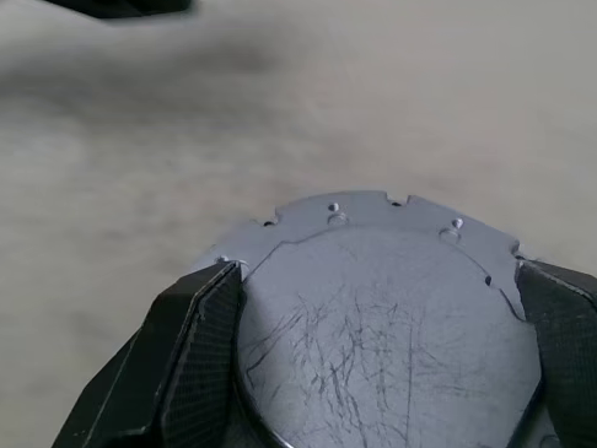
Estimate the camera's range to the lid seen at column 383, row 341. [cm]
Answer: 9.0 cm
Kindly provide the distance between the point at column 242, row 365 and the lid seen at column 383, row 341. [cm]
Answer: 2.6 cm
Along the viewing direction, how far away is the point at column 504, row 262 (cm)?
Answer: 10.4 cm
